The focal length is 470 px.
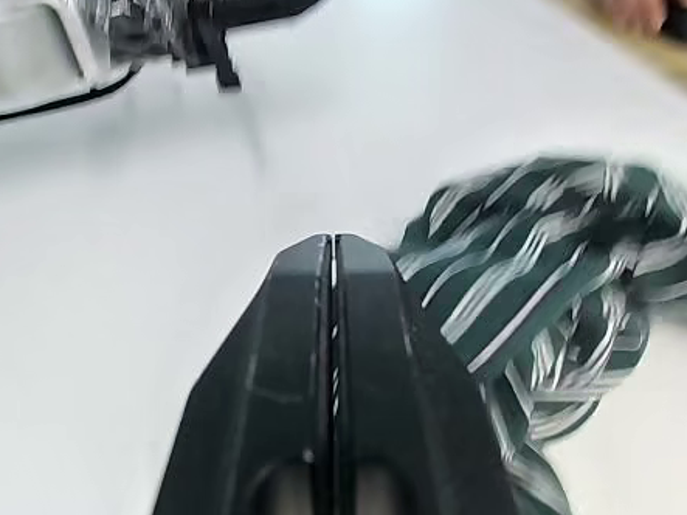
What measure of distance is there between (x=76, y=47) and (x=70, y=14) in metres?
0.019

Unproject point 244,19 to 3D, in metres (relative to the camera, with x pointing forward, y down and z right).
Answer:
(0.303, -0.157, -0.066)

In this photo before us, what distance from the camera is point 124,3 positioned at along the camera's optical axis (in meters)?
0.278

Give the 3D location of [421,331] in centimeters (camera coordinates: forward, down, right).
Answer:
(6.6, 1.0, 1.1)

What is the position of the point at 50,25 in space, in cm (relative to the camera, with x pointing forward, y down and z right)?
(26.6, -13.8, -17.4)

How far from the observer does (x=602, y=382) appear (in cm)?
22.3

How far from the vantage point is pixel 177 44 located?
0.295 metres

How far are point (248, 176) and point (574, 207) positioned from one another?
214 mm

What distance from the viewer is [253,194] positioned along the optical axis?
0.331 metres

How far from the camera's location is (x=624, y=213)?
23.4 cm

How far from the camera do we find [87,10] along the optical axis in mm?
271

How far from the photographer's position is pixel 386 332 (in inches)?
2.53

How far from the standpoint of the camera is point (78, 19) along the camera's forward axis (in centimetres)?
26.8

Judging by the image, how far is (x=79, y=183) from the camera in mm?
328
